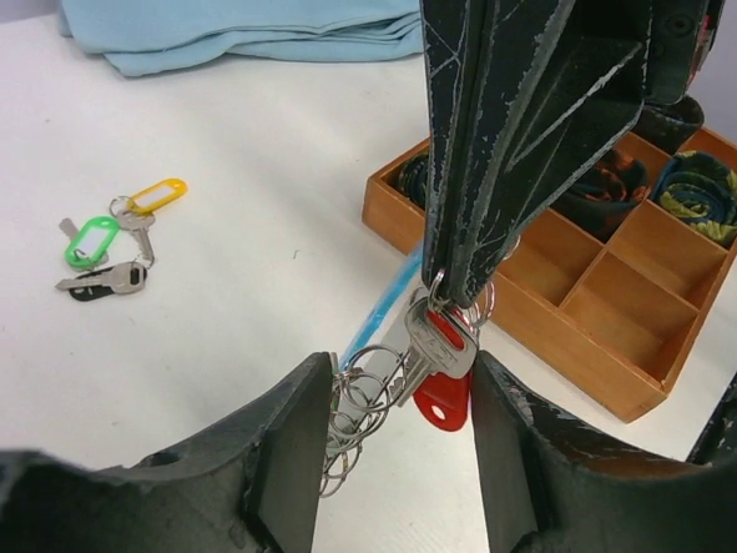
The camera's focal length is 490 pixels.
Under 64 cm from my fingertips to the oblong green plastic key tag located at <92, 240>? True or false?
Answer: True.
